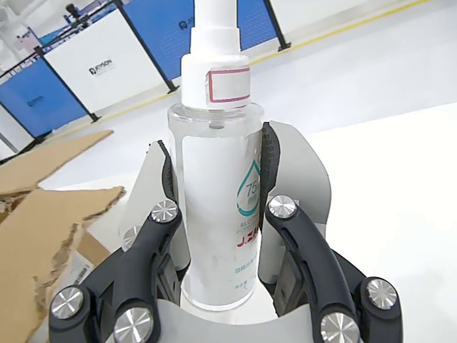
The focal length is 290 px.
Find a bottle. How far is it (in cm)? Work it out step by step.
Position in the image: (214, 125)
Opposite edges: (173, 143), (260, 146)
Size in the image = sqrt((260 - 173)^2 + (146 - 143)^2) = 87 px
Real size ≈ 3.2 cm
Depth = focal length * real size / size in the image = 290 * 3.2 / 87 = 10.7 cm
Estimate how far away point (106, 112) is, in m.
4.00
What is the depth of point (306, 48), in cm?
257.6
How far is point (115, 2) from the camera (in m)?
2.92
